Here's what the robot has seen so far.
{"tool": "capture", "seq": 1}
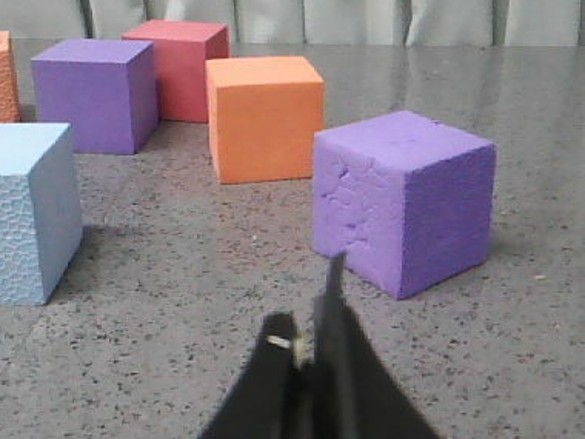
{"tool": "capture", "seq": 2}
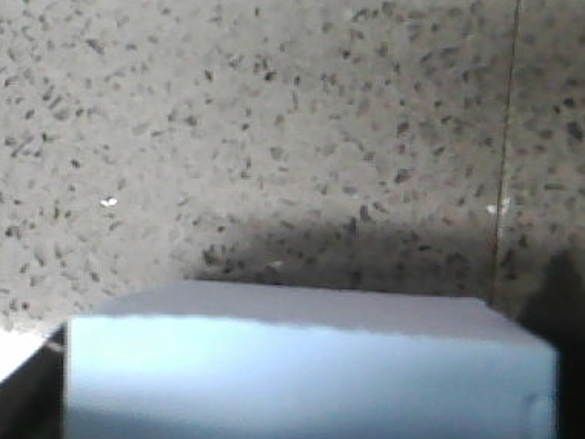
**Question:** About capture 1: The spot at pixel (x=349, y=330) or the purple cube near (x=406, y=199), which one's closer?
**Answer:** spot at pixel (x=349, y=330)

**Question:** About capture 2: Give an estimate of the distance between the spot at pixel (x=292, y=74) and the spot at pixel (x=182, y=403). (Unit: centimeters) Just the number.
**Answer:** 8

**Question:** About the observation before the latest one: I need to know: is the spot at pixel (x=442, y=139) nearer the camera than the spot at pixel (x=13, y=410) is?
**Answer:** nope

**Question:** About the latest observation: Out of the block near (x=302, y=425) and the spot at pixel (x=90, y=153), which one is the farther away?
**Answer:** spot at pixel (x=90, y=153)

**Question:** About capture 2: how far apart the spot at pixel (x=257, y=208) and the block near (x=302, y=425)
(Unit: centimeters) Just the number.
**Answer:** 7

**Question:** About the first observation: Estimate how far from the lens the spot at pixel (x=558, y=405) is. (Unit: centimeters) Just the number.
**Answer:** 26

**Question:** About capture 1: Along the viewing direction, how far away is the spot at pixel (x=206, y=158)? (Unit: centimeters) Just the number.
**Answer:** 47

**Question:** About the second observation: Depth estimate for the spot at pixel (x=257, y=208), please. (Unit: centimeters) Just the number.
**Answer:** 15

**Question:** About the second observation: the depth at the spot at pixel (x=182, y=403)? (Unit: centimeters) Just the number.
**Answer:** 10

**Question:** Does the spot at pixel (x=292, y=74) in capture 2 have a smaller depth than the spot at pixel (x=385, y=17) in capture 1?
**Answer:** yep

